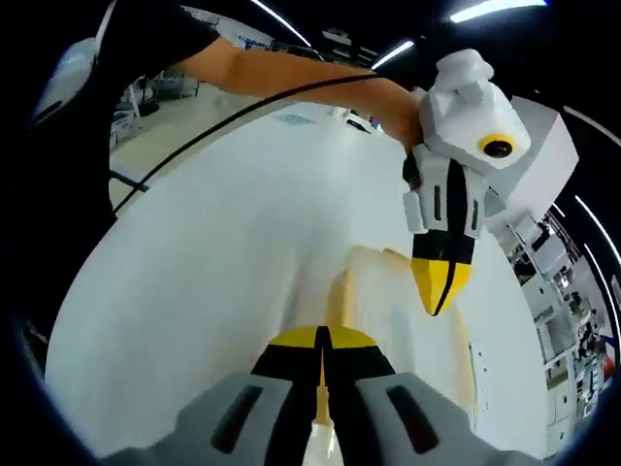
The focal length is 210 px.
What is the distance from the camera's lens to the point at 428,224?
12.9cm

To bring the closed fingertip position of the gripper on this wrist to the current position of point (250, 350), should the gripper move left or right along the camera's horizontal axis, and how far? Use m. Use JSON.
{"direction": "left", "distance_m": 0.075}

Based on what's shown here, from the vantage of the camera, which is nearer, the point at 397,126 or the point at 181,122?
the point at 397,126

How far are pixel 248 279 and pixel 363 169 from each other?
18.21 inches

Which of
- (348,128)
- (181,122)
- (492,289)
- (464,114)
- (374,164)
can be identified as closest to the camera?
(464,114)

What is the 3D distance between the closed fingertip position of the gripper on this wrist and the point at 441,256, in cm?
8.7

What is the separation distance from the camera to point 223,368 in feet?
0.441

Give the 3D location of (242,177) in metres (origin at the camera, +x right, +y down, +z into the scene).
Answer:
(-0.136, -0.103, 0.322)

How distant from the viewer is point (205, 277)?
0.607ft

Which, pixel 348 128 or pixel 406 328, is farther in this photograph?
pixel 348 128

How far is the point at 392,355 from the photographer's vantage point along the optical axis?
0.653 feet

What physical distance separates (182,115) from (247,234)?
3.306 metres

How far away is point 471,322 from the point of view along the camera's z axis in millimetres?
282

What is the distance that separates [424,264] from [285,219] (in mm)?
205

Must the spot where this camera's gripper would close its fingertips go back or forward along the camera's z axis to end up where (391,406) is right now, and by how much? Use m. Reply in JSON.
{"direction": "back", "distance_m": 0.085}

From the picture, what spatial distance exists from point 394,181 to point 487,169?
0.492m

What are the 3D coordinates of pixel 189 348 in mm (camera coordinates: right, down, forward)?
(-116, 97, 132)

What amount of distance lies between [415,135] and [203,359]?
263 mm

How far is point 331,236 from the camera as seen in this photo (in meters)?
0.302

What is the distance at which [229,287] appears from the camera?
0.190 m

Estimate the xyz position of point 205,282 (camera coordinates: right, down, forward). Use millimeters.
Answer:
(-119, 47, 181)

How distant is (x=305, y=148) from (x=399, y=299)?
1.426ft

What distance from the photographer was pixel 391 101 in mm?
147

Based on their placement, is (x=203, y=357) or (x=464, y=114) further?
(x=203, y=357)

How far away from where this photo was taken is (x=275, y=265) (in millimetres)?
230

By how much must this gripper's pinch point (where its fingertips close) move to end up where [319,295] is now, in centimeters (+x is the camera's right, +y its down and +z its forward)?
(-1.3, 1.0, 9.7)

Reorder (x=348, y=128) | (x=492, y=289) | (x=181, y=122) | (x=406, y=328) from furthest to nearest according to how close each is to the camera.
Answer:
(x=181, y=122) → (x=348, y=128) → (x=492, y=289) → (x=406, y=328)
